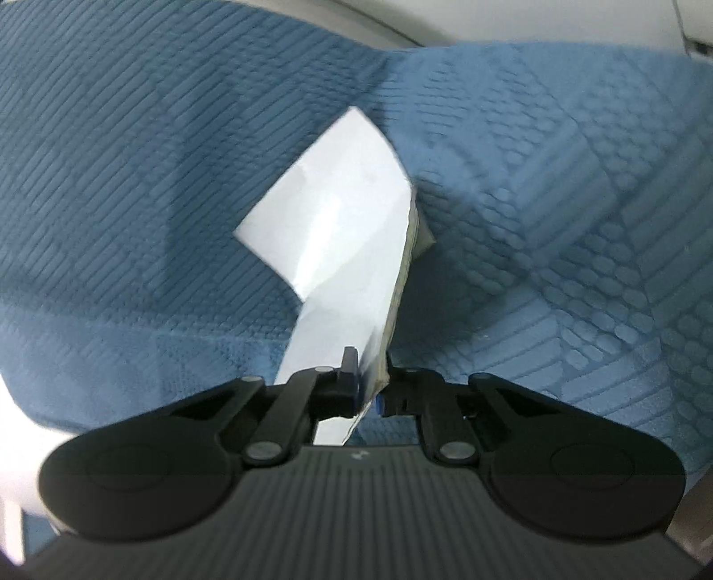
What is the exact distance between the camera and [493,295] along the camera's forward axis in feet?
0.596

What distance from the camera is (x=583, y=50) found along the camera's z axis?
125 mm

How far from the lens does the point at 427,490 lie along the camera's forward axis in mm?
45

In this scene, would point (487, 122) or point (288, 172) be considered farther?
point (288, 172)

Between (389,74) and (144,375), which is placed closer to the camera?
(389,74)

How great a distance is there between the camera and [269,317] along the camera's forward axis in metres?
0.365

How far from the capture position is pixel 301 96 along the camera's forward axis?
27.6 centimetres

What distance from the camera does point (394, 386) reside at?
0.309ft

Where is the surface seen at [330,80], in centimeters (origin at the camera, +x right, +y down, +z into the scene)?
(-2.7, -18.5, 27.5)

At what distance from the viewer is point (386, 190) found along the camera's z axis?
0.268 metres

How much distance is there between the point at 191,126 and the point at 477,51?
25.0 cm

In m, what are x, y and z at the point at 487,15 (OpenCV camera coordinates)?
(0.133, -0.267, 0.243)

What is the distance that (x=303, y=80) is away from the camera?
26.7 centimetres

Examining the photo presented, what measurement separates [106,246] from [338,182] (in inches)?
9.71

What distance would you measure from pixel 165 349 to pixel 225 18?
15.49 inches

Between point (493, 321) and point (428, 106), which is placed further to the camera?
point (428, 106)

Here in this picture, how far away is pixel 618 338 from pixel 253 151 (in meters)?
0.321

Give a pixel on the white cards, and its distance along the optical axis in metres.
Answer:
(343,241), 0.313 metres
